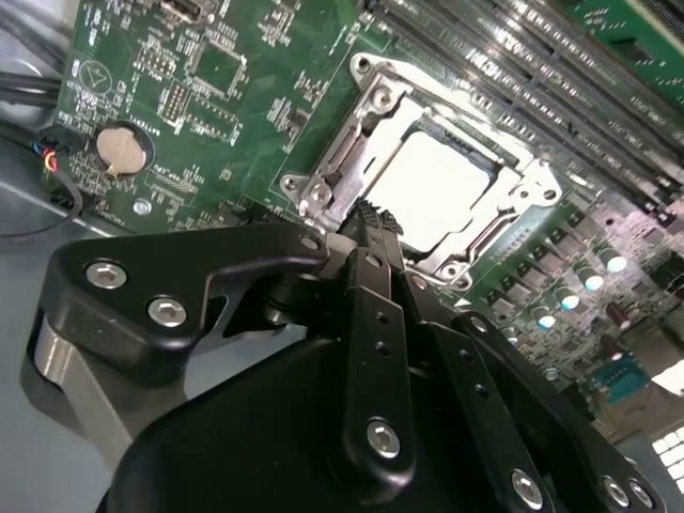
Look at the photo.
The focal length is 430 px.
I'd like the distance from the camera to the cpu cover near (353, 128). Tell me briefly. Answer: I'd estimate 16.1 cm.
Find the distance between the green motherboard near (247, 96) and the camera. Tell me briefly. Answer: The depth is 16.3 cm.
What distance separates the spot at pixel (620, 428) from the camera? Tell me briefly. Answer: Maybe 21.9 cm.
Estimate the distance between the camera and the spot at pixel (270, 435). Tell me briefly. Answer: Its depth is about 6.3 cm.
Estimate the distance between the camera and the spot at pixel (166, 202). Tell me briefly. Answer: I'd estimate 19.0 cm.
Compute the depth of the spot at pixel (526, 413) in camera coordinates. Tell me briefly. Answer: Close to 9.6 cm.
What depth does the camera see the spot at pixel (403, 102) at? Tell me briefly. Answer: I'd say 15.4 cm.
